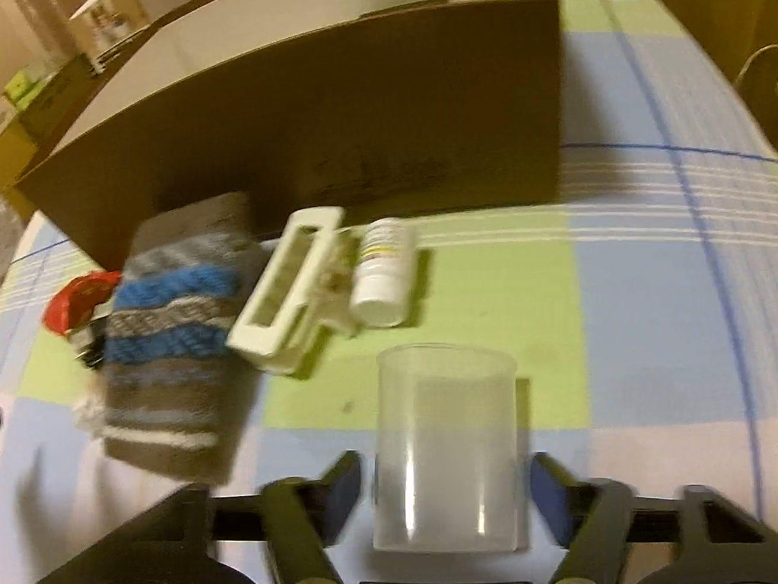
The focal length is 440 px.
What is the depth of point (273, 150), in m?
0.19
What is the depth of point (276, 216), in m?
0.23
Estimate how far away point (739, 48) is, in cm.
47.8
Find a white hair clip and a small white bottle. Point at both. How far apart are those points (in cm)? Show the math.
White hair clip: pixel (292, 283), depth: about 20.3 cm
Small white bottle: pixel (384, 270), depth: about 19.4 cm
Difference in the image plane: about 4.6 cm
Depth difference = 20.3 - 19.4 = 0.9 cm
Distance = sqrt(difference in the image plane^2 + depth difference^2) = sqrt(4.6^2 + 0.9^2) = 4.7 cm
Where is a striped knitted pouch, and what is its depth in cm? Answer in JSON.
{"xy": [172, 347], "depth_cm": 18.2}
